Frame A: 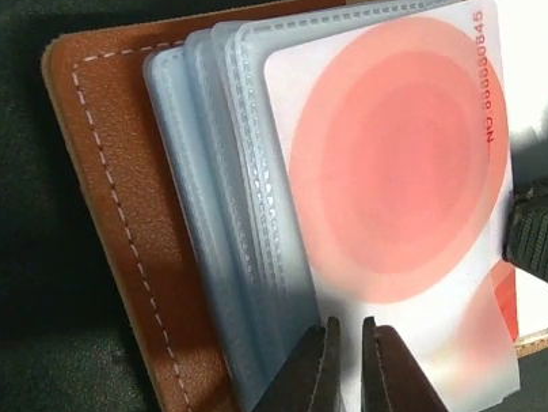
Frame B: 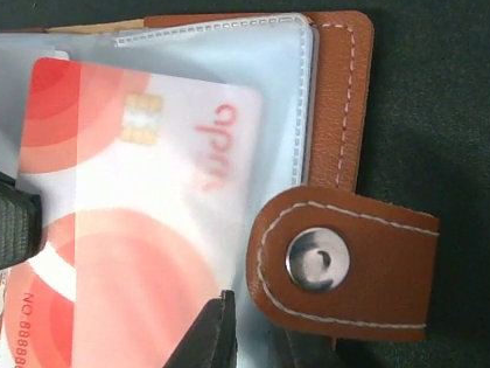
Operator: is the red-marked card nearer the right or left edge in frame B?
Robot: left
